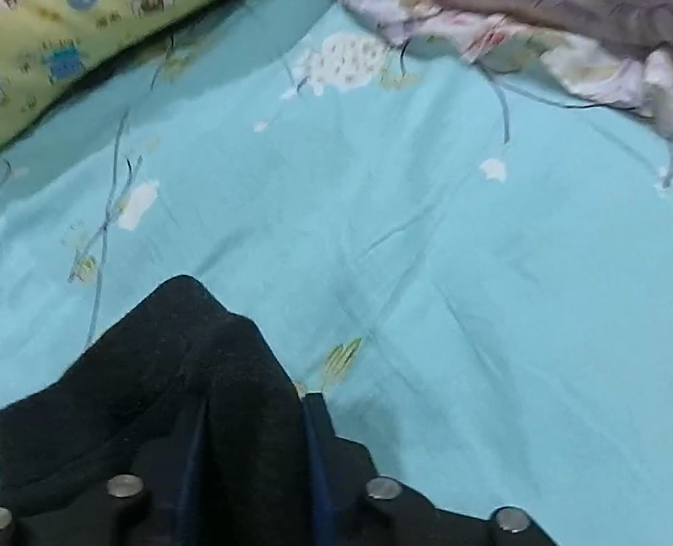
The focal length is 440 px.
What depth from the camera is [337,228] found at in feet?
0.571

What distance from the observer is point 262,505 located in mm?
97

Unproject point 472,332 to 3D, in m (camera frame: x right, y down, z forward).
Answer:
(0.046, 0.019, 0.140)

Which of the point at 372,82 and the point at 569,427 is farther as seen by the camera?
the point at 372,82

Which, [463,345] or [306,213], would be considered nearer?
[463,345]

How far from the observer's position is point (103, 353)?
0.119 m

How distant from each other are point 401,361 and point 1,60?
29.7 cm

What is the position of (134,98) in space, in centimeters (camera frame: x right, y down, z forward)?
(-13.3, -12.3, 26.0)

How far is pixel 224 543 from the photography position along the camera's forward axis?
9.4cm

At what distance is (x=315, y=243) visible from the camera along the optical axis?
174 millimetres

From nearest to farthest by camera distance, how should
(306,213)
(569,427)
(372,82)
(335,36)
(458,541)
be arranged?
(458,541)
(569,427)
(306,213)
(372,82)
(335,36)

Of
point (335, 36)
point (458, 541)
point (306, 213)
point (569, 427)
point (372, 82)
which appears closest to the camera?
point (458, 541)

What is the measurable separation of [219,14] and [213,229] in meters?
0.199

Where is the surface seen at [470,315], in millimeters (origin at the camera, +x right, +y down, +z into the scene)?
(46, 14, 143)

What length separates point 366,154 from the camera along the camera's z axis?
18.7cm

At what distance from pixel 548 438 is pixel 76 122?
1.075 feet

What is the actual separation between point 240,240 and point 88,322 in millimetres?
87

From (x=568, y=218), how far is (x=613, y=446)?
82 millimetres

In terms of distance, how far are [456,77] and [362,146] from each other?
63mm

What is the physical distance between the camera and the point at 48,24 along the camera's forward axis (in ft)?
0.664

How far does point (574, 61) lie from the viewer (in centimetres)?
17.1

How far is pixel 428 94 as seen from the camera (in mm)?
195

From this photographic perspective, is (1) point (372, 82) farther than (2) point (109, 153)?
No
